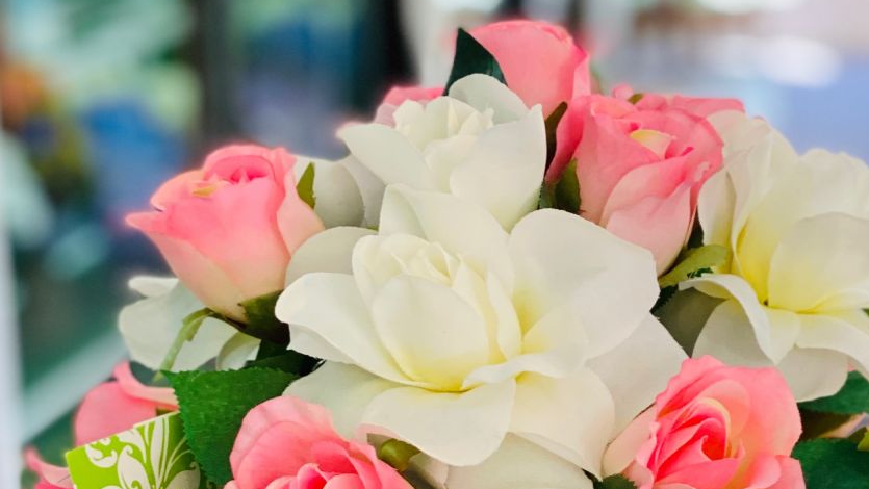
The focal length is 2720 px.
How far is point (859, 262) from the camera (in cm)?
81.6
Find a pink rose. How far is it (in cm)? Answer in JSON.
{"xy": [711, 459], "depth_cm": 77.0}
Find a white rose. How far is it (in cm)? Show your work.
Position in the image: (482, 343)
Opposite edges: (285, 289), (657, 391)
Span in pixels = sqrt((657 - 285)^2 + (391 - 289)^2) = 386 px
True span: about 10.8 cm
Distance = focal length * true span / span in pixels = 2720 * 10.8 / 386 = 76.1 cm
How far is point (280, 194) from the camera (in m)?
0.806
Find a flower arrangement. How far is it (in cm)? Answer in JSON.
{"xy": [541, 378], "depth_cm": 76.7}
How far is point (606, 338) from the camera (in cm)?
76.9
